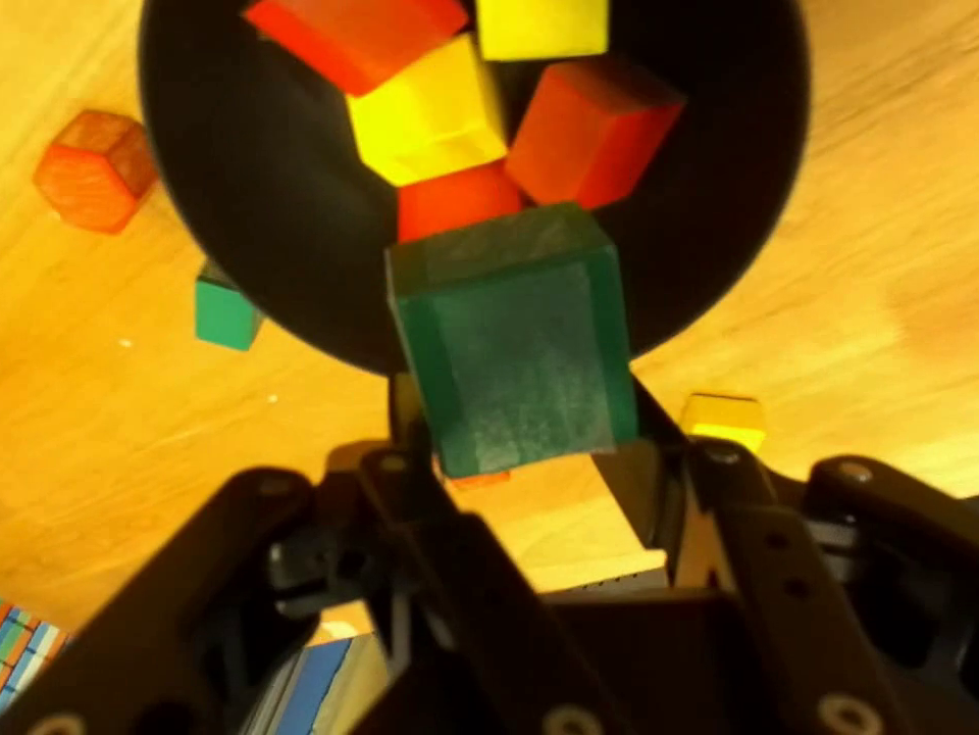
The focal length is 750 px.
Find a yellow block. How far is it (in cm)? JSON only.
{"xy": [429, 111], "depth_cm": 21.3}
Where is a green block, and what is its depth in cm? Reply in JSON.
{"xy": [525, 356], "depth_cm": 13.5}
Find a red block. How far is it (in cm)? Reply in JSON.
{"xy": [591, 133], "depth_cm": 20.6}
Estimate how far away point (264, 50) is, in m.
0.23
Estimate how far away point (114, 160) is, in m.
0.27
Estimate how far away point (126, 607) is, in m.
0.09
